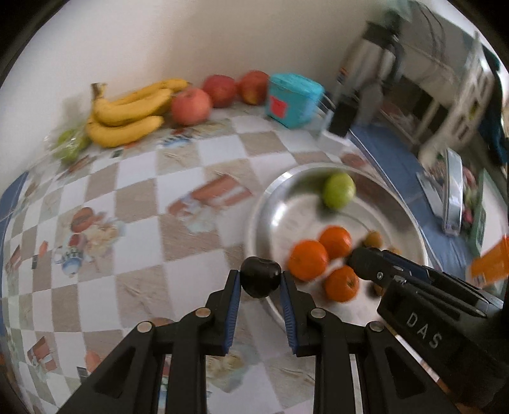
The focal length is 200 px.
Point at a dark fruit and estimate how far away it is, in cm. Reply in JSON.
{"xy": [260, 275], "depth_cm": 11.6}
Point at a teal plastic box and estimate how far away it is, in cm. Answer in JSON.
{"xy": [294, 96], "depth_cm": 26.6}
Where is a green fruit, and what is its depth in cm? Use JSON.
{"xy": [338, 193], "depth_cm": 21.8}
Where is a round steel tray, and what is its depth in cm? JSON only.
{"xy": [289, 213], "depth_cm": 23.0}
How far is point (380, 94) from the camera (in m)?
0.300
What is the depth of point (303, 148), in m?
0.298
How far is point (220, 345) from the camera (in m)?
0.062
